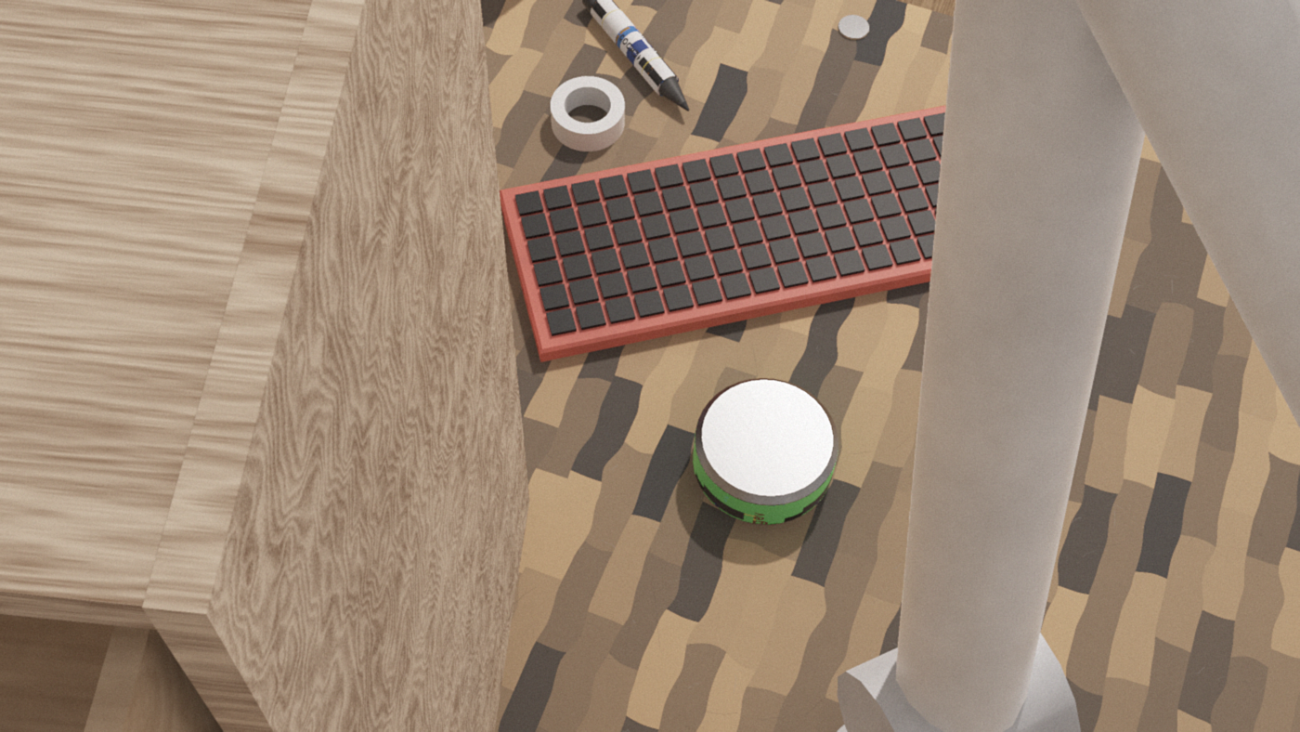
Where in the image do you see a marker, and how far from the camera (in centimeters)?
(637, 49), 111.6 centimeters

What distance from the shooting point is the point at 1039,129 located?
436mm

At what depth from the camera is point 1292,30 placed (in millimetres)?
366

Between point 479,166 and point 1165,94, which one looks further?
point 479,166

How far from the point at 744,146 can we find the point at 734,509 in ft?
0.893

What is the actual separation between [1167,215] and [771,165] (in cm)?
26.9

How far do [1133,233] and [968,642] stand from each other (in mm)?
517

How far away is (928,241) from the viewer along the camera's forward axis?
1038 mm

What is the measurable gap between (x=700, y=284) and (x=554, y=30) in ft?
0.823

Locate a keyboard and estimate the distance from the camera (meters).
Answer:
(726,232), 1.038 meters

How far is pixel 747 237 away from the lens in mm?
1036

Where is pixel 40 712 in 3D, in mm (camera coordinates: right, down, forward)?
(-160, 91, 420)

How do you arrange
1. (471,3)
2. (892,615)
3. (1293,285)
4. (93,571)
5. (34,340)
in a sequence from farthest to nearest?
1. (892,615)
2. (471,3)
3. (1293,285)
4. (34,340)
5. (93,571)

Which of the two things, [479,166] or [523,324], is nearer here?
[479,166]

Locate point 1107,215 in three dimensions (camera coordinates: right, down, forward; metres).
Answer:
(0.133, -0.044, 0.465)

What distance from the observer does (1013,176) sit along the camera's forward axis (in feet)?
1.480

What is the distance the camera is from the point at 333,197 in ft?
1.298

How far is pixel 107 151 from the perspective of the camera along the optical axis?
38.2cm

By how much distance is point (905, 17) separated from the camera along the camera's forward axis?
3.806ft
